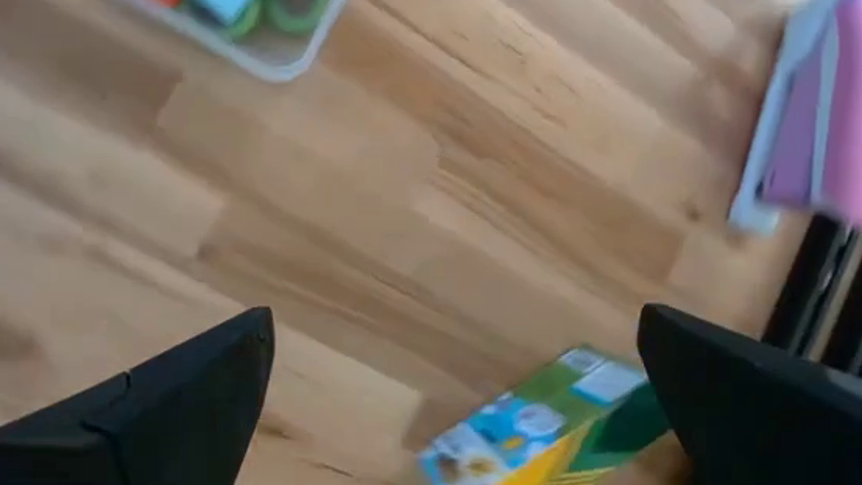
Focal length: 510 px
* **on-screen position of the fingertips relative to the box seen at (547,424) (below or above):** Above
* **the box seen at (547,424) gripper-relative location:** Right: 5 cm; down: 11 cm; forward: 10 cm
